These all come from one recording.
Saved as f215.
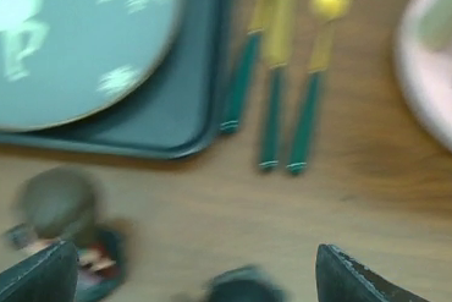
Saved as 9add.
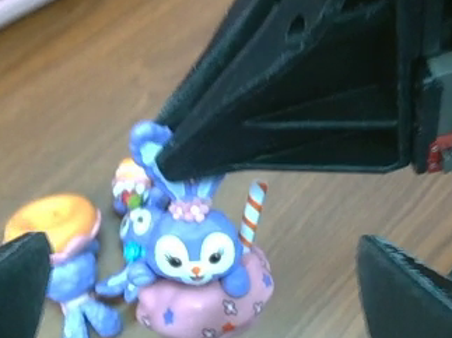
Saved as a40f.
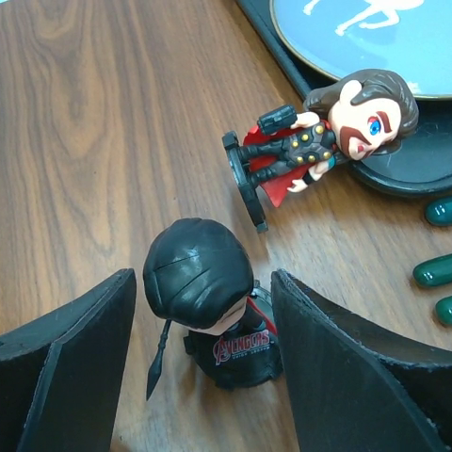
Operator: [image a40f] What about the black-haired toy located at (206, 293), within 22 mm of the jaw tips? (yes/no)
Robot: no
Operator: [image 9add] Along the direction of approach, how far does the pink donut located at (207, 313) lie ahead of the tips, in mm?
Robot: The forward offset of the pink donut located at (207, 313) from the gripper's fingertips along the gripper's axis is 10 mm.
